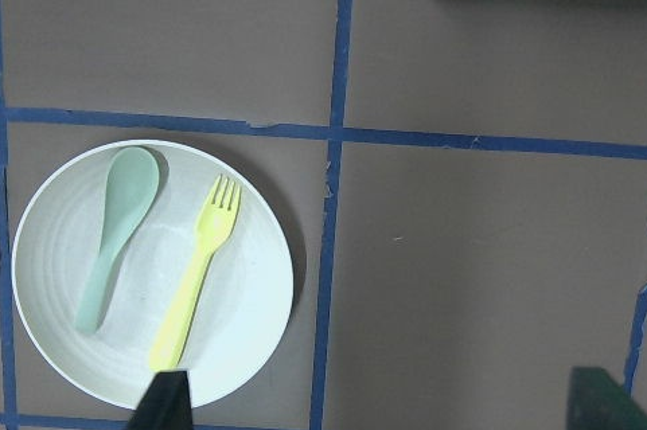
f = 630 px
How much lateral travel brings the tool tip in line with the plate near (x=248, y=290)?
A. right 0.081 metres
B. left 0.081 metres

B. left 0.081 metres

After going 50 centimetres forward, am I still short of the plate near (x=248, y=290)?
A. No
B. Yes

A. No

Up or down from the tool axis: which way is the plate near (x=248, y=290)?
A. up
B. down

B. down

